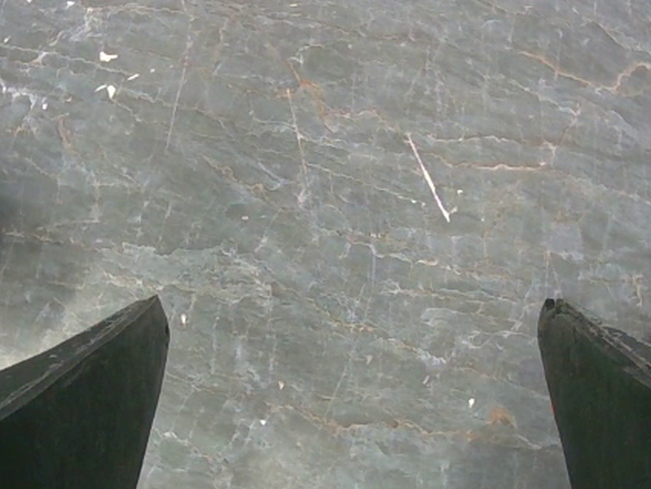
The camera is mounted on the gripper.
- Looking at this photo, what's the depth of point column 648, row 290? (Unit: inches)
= 18.2
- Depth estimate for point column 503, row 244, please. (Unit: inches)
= 17.9
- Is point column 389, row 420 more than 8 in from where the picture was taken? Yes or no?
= Yes.
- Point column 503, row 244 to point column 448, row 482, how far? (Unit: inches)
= 6.4
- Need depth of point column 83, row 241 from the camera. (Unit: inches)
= 16.4
